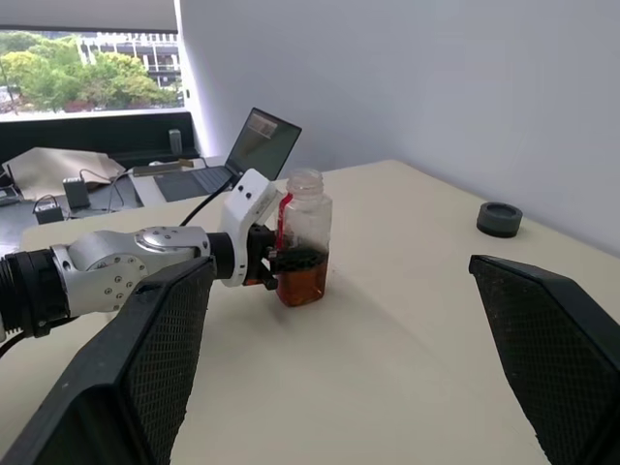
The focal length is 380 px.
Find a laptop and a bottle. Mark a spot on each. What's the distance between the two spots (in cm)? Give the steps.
Laptop: at (263, 145), depth: about 95.6 cm
Bottle: at (304, 215), depth: about 38.5 cm
Offset across the image: about 22.6 cm
Depth offset = 95.6 - 38.5 = 57.1 cm
Straight-line distance = sqrt(offset across the image^2 + depth offset^2) = sqrt(22.6^2 + 57.1^2) = 61.4 cm
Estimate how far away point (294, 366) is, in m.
0.363
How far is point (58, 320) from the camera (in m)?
0.290
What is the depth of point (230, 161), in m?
1.066
